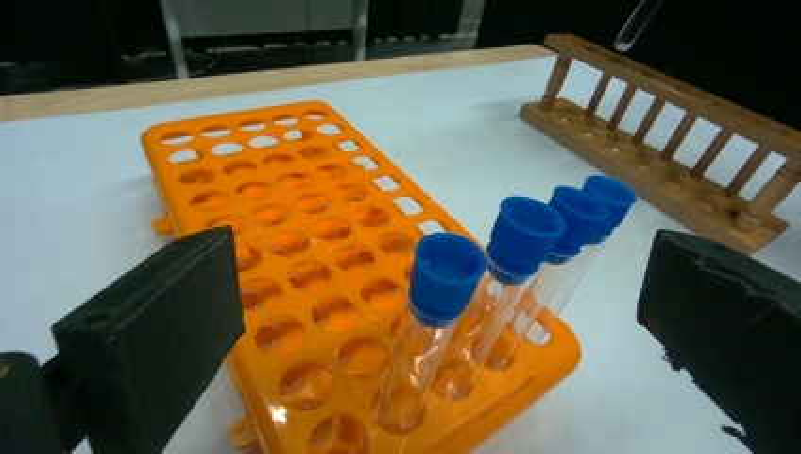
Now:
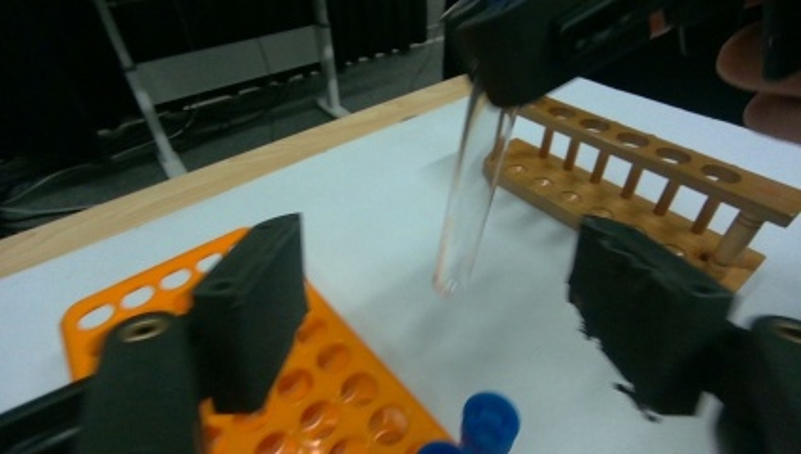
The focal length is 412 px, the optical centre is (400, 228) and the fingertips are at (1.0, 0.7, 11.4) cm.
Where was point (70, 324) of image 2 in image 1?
[152, 138]
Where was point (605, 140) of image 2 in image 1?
[664, 87]
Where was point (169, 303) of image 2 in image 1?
[248, 140]
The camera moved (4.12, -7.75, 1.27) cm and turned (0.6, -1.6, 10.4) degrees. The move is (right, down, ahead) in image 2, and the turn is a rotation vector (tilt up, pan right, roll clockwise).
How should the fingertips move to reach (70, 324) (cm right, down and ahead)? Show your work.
In image 1: (152, 138)
Lens distortion: small
Corrected for the turn = (152, 138) rotated by (-0.6, 1.6, -10.4) degrees = (156, 188)
Disparity in y = 188 - 324 = -136 px
Pixels from centre = 188 - 228 = -40 px
Depth = (focal length × move down - pixels from centre × move ahead) / disparity = (412 × (-7.75) - (-40) × 1.27) / (-136) = (-3193 - (-50.8)) / (-136) = -3142.2 / (-136) = 23.1 cm
Right of the camera ≈ -18.7 cm
Down from the camera ≈ 5.5 cm
Offset = (right, down, depth) - fingertips = (-18.7, 5.5, 23.1) - (1.0, 0.7, 11.4) = (-19.7, 4.8, 11.7) cm
Between the fingers? no
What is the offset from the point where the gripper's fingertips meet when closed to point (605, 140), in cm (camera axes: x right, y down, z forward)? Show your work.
In image 1: (664, 87)
Lens distortion: small
Corrected for the turn = (664, 87) rotated by (-0.6, 1.6, -10.4) degrees = (649, 42)
Disparity in y = 42 - 140 = -98 px
Pixels from centre = 42 - 228 = -186 px
Depth = (focal length × move down - pixels from centre × move ahead) / disparity = (412 × (-7.75) - (-186) × 1.27) / (-98) = (-3193 - (-236.22)) / (-98) = -2956.78 / (-98) = 30.2 cm
Right of the camera = (x - centre x) × depth / focal length = (605 - 400) × 30.2 / 412 = 15.0 cm
Down from the camera = (y - centre y) × depth / focal length = (140 - 228) × 30.2 / 412 = -6.5 cm
Offset = (right, down, depth) - fingertips = (15.0, -6.5, 30.2) - (1.0, 0.7, 11.4) = (14.0, -7.2, 18.8) cm
Between the fingers? no
